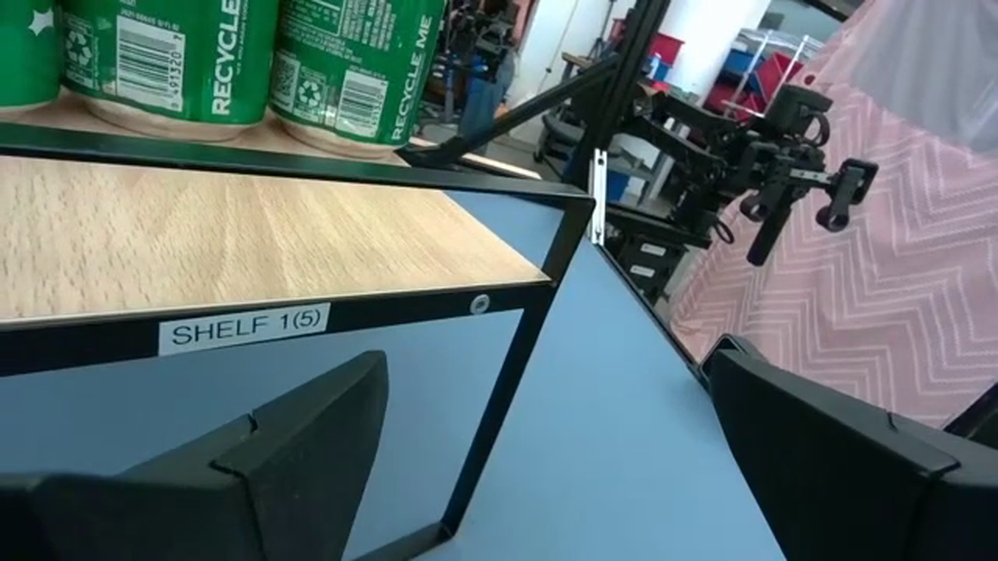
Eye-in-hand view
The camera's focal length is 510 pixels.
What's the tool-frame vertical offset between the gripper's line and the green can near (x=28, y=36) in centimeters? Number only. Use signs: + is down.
-7.3

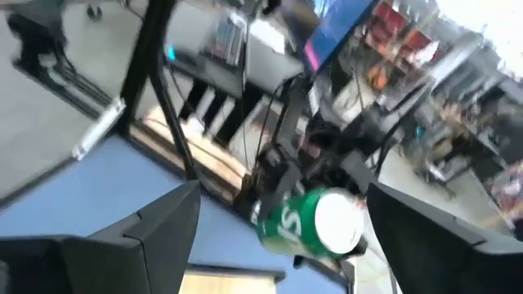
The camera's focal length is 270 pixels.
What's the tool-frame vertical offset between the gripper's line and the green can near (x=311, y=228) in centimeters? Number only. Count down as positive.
10.6

